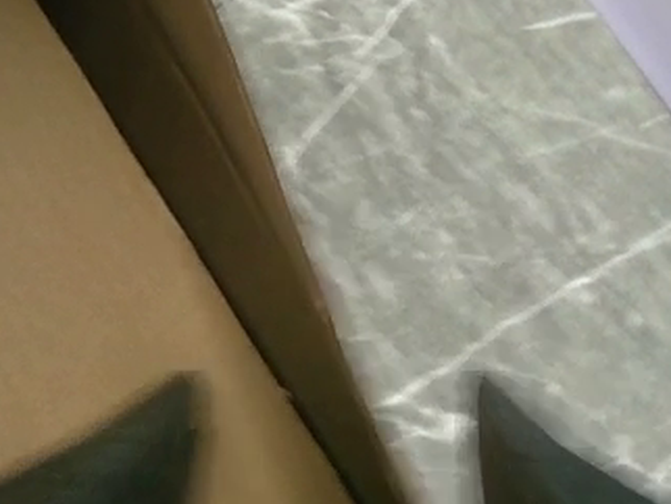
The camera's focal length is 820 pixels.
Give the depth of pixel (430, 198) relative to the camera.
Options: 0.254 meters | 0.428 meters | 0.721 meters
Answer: 0.428 meters
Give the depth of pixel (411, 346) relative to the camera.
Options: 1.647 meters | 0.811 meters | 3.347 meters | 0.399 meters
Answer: 0.399 meters
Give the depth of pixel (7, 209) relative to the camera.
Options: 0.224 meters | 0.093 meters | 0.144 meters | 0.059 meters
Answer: 0.144 meters
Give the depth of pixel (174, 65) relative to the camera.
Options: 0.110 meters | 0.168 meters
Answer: 0.168 meters
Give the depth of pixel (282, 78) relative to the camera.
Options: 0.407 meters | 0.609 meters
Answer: 0.407 meters
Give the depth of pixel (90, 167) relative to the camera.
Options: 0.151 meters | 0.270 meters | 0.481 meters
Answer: 0.151 meters
